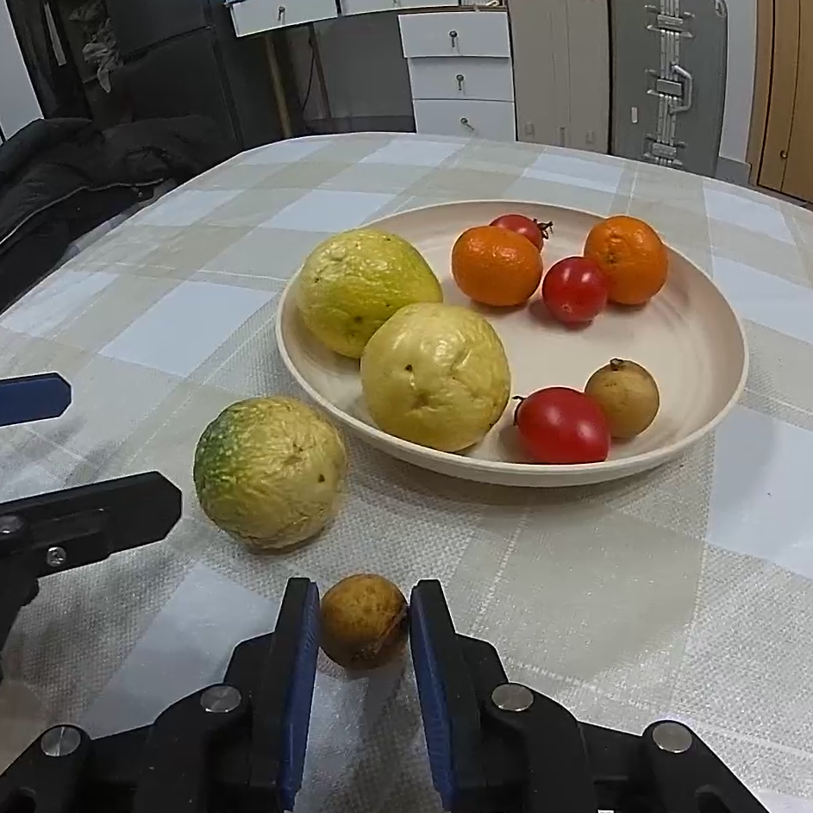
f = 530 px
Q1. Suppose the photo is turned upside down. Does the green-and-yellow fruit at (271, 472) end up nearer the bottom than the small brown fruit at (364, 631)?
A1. yes

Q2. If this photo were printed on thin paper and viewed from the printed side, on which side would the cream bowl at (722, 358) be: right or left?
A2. right

